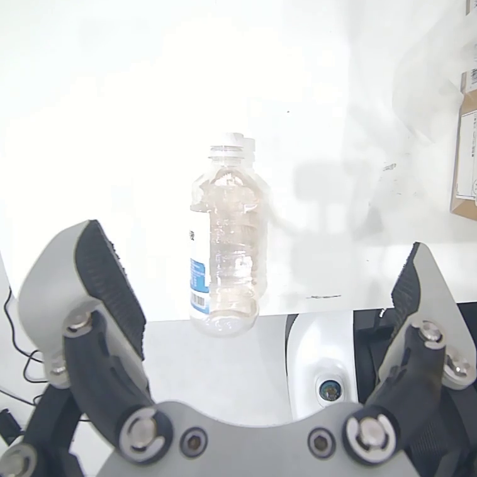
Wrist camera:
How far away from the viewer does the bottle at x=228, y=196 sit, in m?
0.297m
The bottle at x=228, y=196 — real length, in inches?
7.4in
